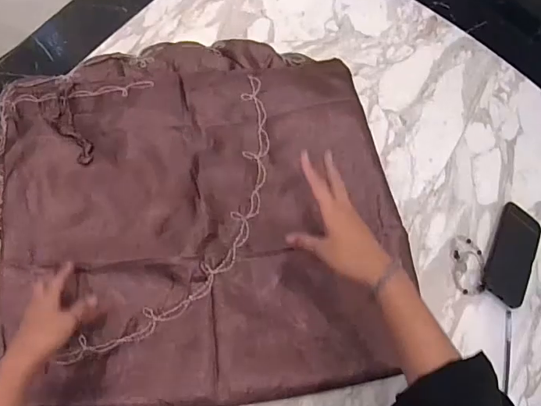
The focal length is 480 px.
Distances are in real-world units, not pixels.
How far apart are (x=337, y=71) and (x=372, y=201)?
0.244 meters

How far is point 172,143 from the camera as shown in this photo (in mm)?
706

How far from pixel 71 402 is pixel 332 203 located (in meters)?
0.408

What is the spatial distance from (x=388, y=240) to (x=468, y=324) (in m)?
0.175

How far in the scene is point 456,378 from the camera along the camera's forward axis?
0.464m

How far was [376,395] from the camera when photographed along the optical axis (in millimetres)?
599

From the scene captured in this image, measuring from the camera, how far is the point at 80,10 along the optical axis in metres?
0.840

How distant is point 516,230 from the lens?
2.367 ft

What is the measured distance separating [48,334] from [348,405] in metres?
0.390

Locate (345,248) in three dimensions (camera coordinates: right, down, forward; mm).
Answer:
(83, 47, 520)

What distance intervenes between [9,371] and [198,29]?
25.89 inches

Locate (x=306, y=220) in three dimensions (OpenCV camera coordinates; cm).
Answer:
(5.1, 2.3, 67.9)

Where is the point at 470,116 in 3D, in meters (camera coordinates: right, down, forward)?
(0.375, -0.163, 0.821)

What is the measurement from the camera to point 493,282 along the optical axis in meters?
0.677

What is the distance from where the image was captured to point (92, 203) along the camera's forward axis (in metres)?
0.657

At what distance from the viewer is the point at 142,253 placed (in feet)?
2.065

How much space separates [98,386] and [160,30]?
24.24 inches

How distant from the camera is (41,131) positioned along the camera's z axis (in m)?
0.695
